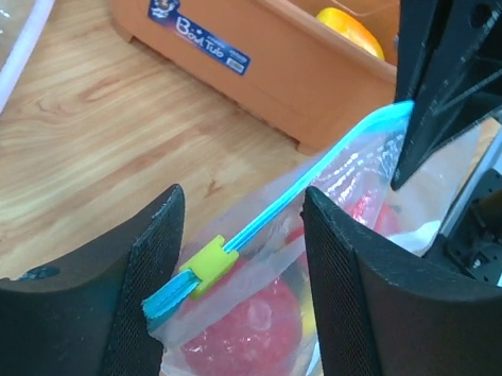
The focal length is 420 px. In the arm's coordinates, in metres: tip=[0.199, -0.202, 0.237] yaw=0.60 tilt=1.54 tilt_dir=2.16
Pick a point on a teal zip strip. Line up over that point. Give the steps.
Teal zip strip: pixel (159, 306)
Going straight down, the gripper lands at: (147, 344)
Offset right in the image: about -0.026 m (measured parallel to the ground, though from here the point appears right of the landing spot)
Offset up in the image: about -0.044 m (measured parallel to the ground, though from here the point appears above the landing spot)
Image right, in the arm's axes = (cos(yaw), sin(yaw)) = (cos(0.60), sin(0.60)) = (0.825, 0.565)
Image up, in the arm's axes = (-sin(yaw), cos(yaw)) = (-0.565, 0.825)
Move = offset right * image right + offset up * image up = -0.026 * (0.825, 0.565) + (-0.044) * (-0.565, 0.825) = (0.003, -0.051) m
New position = tip + move = (0.199, -0.202) + (0.003, -0.051) = (0.202, -0.253) m
Length of the move = sqrt(0.003^2 + (-0.051)^2) = 0.051 m
Lined up before the move (within 0.02 m)? 0.051 >= 0.02, so no
